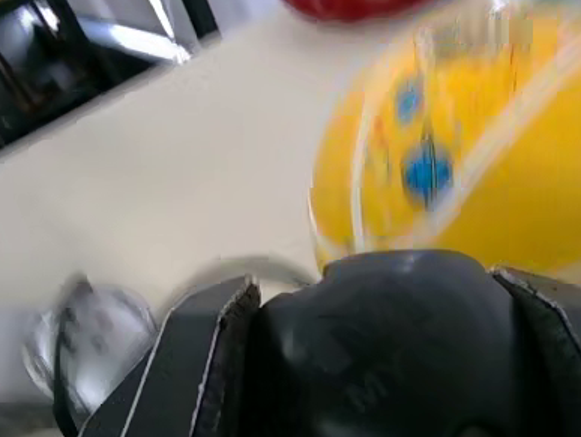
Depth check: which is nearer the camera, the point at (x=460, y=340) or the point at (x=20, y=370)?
the point at (x=460, y=340)
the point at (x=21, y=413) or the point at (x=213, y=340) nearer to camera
the point at (x=213, y=340)
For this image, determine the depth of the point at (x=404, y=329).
0.073 m
